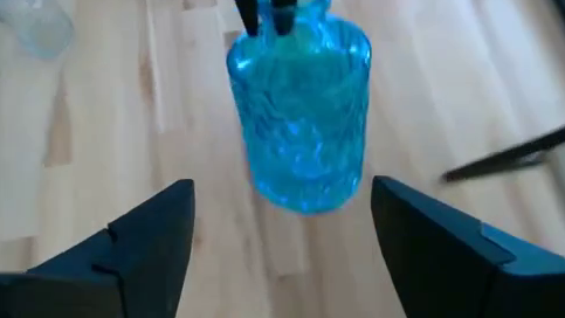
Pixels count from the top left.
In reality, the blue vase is 58 mm wide.
